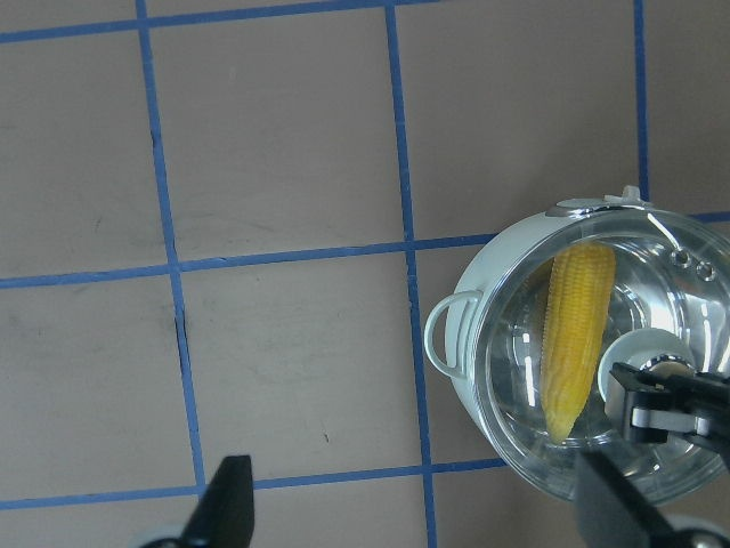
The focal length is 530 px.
The corn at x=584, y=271 is positioned to the gripper's right.
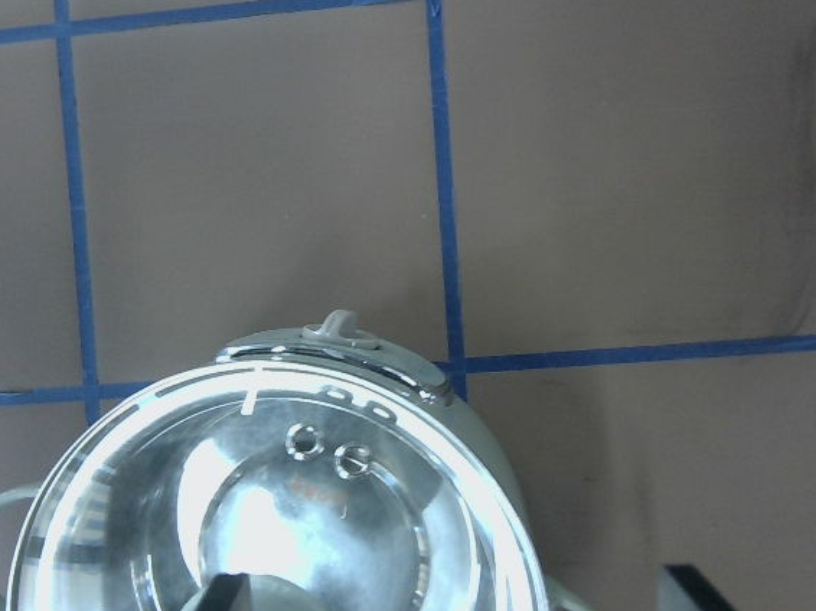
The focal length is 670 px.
The lid is positioned to the gripper's left.
